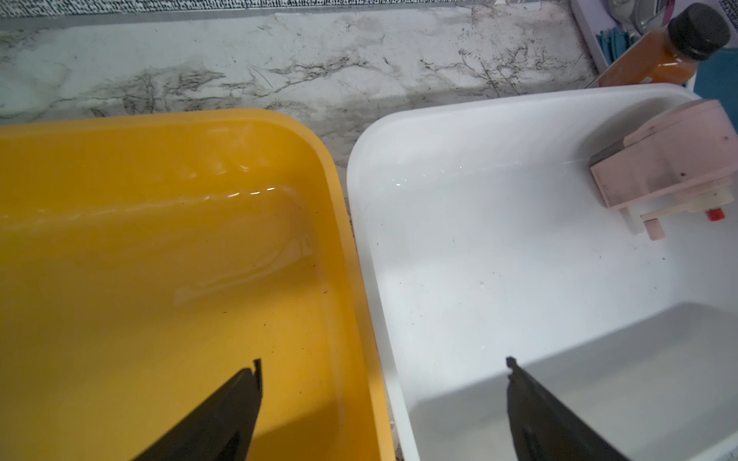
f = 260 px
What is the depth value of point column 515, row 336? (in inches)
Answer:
Around 8.7in
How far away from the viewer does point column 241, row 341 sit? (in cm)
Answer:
Around 18.9cm
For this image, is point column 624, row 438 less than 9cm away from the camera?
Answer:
No
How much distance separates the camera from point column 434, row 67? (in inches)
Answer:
Around 11.0in
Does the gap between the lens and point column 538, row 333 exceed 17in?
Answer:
No
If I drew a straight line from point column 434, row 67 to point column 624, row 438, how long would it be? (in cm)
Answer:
Around 37.0cm
